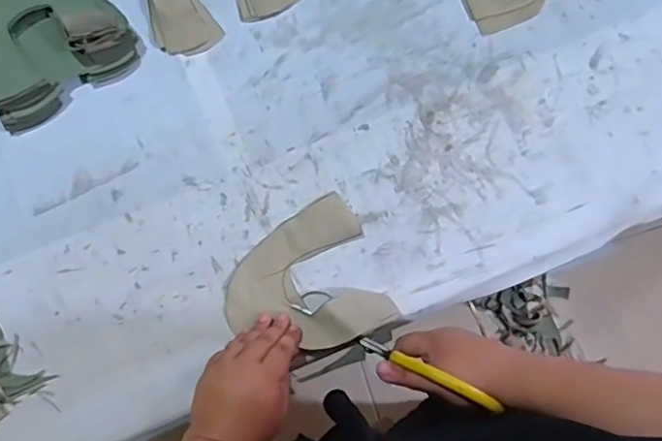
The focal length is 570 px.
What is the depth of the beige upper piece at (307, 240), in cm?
57.7
